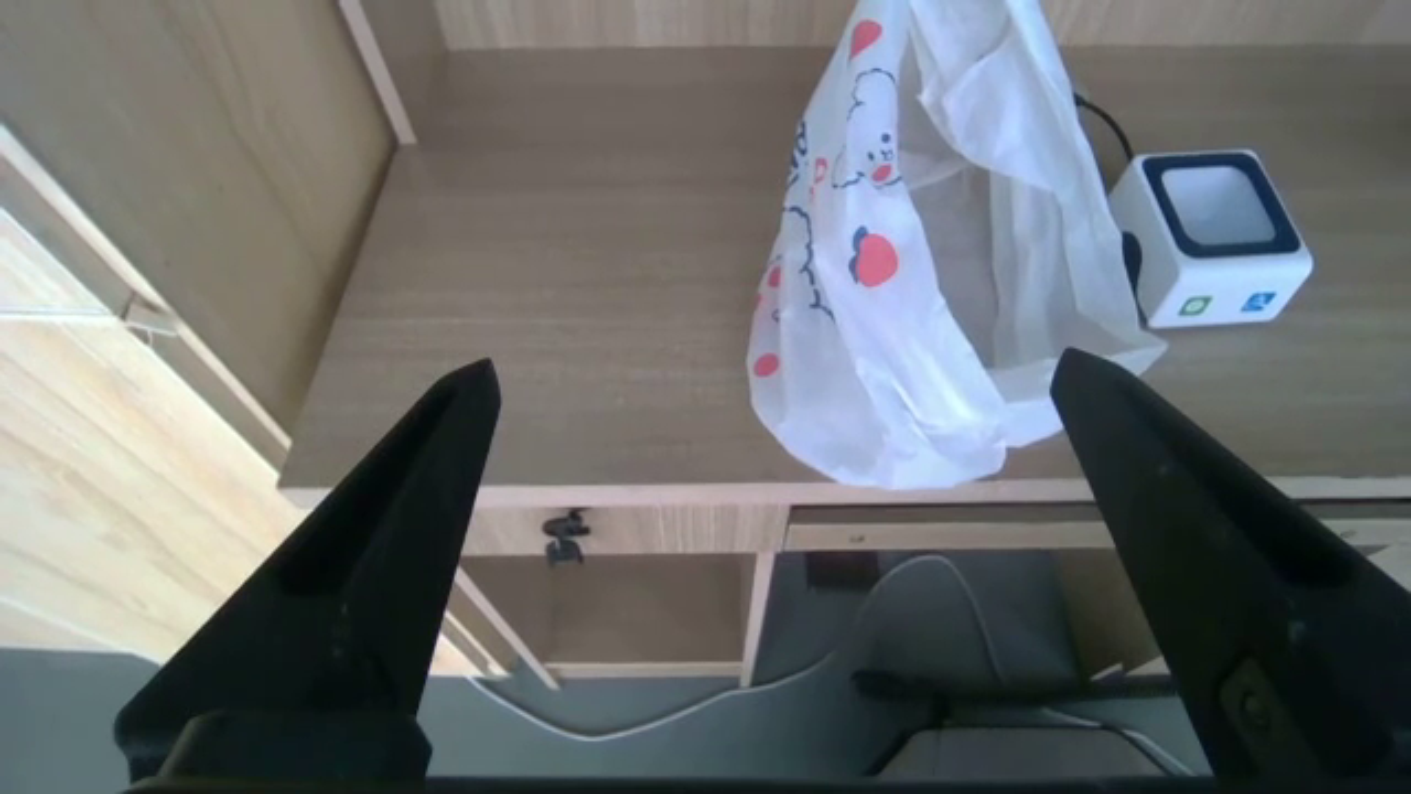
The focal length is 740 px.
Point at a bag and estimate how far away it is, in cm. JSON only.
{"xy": [882, 287], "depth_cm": 36.8}
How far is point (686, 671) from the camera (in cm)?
103.0
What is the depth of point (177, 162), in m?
0.402
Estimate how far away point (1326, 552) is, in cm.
8.1
